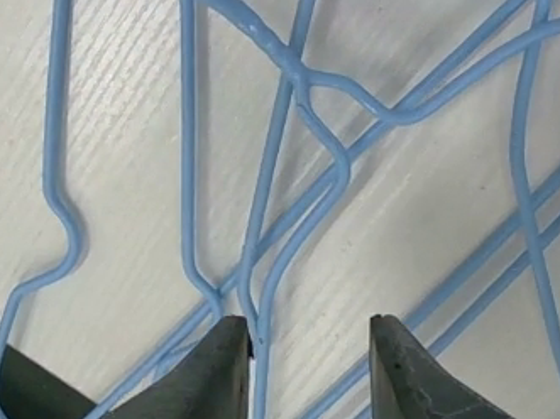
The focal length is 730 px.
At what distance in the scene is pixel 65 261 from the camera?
0.765 ft

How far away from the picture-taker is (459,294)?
218 millimetres

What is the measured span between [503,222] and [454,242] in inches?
0.60

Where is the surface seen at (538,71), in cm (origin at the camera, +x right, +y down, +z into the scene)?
(7.1, -3.8, 19.8)

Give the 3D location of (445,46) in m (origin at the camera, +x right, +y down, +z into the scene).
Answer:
(0.046, -0.044, 0.200)

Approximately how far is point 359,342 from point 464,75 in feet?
0.285

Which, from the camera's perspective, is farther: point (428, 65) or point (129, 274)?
point (129, 274)

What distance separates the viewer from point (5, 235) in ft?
0.769

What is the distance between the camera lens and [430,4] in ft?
0.649

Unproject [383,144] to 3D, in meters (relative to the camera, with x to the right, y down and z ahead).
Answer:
(0.030, -0.018, 0.210)

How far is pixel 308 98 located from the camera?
0.209 metres

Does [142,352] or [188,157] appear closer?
[188,157]

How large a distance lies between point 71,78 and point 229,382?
0.414 feet

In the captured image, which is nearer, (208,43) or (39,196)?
(208,43)

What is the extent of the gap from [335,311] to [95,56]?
0.340 ft

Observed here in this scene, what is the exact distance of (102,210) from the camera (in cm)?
22.7

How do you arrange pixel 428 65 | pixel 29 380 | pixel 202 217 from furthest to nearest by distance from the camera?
pixel 29 380 > pixel 202 217 > pixel 428 65

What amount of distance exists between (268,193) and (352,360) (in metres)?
0.060

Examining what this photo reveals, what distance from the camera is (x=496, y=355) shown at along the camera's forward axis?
222mm

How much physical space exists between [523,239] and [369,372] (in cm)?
6.3

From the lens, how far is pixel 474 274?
0.710 feet

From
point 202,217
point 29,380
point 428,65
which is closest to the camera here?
point 428,65

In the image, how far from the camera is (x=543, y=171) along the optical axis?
20.5cm
